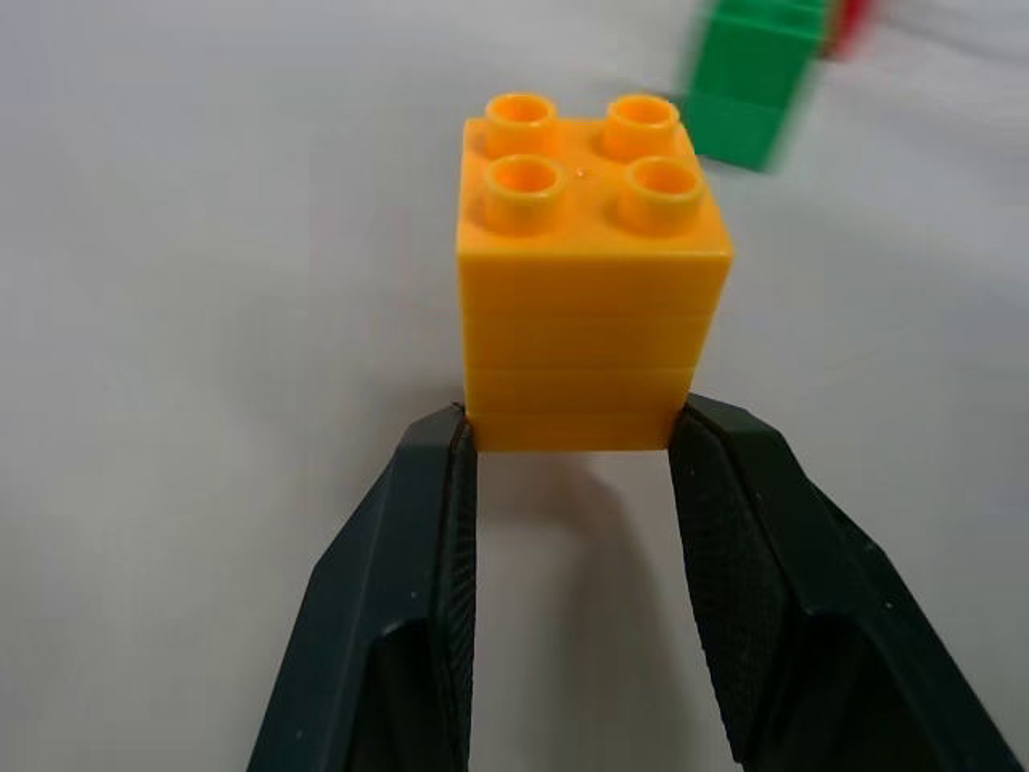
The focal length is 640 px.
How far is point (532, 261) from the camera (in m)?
0.076
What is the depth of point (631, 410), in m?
0.094
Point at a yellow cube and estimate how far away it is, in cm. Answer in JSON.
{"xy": [586, 274], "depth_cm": 7.7}
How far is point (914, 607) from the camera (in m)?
0.061
